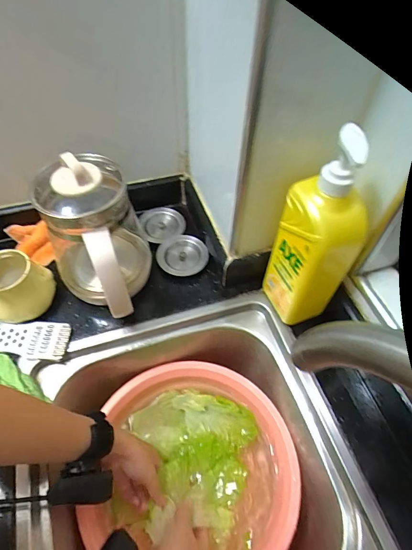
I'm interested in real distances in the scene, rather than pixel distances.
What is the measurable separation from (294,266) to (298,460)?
11.50 inches

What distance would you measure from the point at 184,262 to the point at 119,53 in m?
0.323

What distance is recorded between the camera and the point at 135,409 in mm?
568

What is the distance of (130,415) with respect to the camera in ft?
1.848

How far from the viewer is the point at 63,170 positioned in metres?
0.415

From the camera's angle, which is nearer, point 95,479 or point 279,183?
point 95,479

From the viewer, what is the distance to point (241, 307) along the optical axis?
21.59 inches

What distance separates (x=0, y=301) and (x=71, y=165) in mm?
222

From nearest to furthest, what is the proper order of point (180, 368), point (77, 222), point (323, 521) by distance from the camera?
point (77, 222) < point (323, 521) < point (180, 368)

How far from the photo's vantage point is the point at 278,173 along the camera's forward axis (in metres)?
0.459

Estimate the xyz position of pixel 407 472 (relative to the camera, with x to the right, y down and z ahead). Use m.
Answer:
(0.286, 0.279, 0.485)

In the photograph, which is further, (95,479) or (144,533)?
(144,533)

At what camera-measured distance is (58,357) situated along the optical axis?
1.603ft

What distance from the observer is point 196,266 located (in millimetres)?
567

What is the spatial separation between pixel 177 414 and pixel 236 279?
0.835 feet

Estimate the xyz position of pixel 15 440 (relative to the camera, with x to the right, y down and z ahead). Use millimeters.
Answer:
(-183, 159, 330)

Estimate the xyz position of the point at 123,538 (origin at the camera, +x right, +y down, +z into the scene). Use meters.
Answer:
(-0.090, 0.287, 0.374)

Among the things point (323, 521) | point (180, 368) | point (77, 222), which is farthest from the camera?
point (180, 368)

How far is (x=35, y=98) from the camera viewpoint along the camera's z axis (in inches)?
22.90

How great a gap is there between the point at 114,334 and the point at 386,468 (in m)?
0.443

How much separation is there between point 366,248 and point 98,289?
1.246 ft

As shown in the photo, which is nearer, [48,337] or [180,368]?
[48,337]

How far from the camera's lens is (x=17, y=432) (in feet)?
1.089
